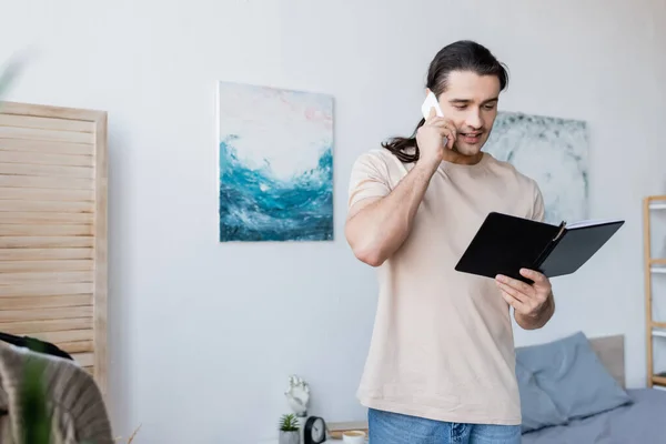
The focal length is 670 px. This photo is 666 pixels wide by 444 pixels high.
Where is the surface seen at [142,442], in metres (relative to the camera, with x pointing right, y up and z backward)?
(-0.69, -0.80, -2.42)

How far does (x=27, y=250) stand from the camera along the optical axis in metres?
2.14

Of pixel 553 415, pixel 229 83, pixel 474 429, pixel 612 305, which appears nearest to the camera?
pixel 474 429

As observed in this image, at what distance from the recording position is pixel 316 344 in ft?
9.11

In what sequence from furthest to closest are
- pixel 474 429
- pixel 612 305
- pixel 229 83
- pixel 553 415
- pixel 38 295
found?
pixel 612 305
pixel 553 415
pixel 229 83
pixel 38 295
pixel 474 429

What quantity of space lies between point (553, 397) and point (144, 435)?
6.32 ft

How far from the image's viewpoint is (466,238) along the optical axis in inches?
57.8

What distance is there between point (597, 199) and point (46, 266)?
285 cm

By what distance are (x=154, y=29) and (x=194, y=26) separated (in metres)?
0.16

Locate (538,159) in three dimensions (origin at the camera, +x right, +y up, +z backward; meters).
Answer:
(1.07, 0.32, -3.47)

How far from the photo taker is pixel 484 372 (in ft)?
4.56

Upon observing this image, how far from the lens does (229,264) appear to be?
8.52 feet

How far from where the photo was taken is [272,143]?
105 inches

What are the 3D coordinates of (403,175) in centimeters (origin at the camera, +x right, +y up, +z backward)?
(16, 10, -149)

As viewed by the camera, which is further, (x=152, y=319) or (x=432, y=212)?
(x=152, y=319)

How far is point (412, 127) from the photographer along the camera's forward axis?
120 inches

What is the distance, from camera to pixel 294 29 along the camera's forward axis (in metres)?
2.75

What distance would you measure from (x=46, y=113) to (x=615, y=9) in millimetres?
3145

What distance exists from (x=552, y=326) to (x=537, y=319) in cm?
208

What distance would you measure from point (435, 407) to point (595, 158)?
276 centimetres

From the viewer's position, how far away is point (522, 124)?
3404mm

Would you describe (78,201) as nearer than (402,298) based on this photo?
No

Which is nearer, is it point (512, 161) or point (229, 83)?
point (229, 83)
